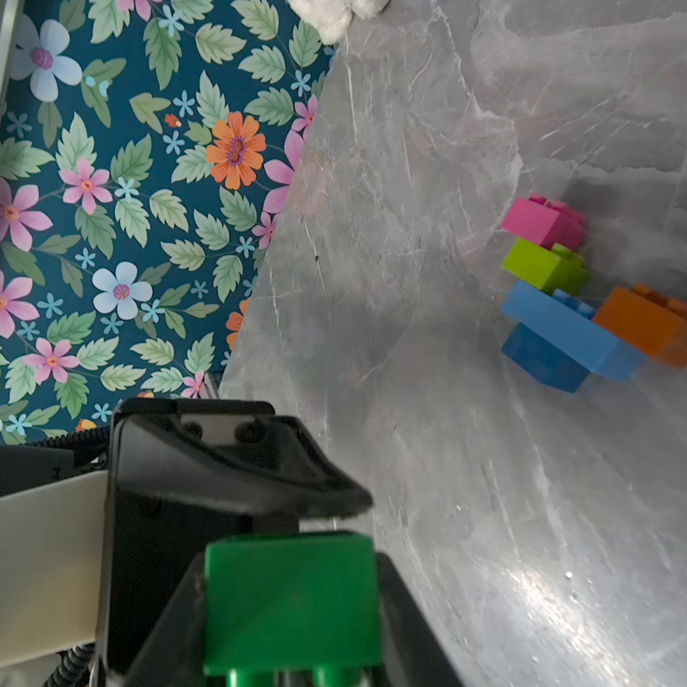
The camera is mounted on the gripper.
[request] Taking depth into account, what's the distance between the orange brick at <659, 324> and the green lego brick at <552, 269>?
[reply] Approximately 5.9 cm.
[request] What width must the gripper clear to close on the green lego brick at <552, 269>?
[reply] Maybe 2.7 cm.
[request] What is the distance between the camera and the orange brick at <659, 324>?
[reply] Roughly 18.9 cm.
